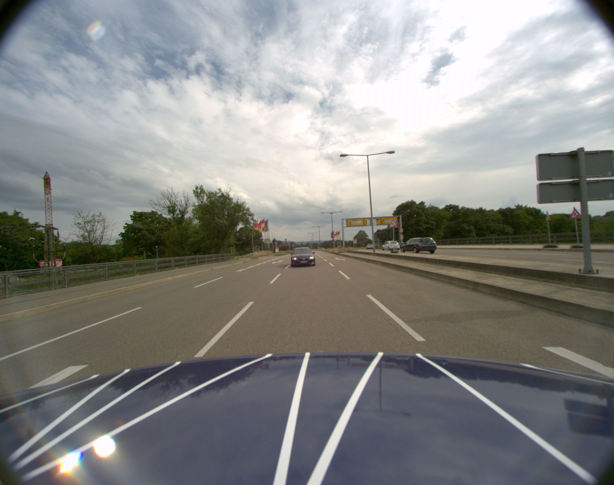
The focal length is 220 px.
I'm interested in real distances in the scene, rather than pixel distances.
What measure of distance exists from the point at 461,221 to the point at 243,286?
6658 cm

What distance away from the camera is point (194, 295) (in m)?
8.14

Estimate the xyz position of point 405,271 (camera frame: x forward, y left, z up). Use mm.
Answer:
(10965, -4964, -1332)

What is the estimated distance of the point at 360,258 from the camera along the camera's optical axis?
20.8 metres

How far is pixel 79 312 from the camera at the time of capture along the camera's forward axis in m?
6.88

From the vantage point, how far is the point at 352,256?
82.3ft

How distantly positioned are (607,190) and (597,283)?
94.0 inches

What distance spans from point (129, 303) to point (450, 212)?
247ft

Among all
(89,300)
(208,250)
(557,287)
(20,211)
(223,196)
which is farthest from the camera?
(20,211)

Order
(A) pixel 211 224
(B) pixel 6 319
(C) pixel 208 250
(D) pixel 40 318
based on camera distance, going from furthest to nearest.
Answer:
(C) pixel 208 250 → (A) pixel 211 224 → (D) pixel 40 318 → (B) pixel 6 319

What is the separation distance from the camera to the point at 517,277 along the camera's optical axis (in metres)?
6.48

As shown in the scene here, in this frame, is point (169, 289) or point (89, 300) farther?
point (169, 289)

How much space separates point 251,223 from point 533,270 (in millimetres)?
30548

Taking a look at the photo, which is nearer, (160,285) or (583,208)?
(583,208)

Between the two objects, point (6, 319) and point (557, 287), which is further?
point (6, 319)

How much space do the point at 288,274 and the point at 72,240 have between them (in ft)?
189

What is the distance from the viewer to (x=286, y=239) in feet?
199

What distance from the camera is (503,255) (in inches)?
604

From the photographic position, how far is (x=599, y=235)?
1733 cm

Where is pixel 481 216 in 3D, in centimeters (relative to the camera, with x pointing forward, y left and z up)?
(6492, -5215, 861)

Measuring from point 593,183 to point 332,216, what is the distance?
5180cm

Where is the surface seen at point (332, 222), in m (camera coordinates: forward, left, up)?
(56.55, -6.39, 5.81)

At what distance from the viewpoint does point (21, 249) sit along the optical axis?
139 feet
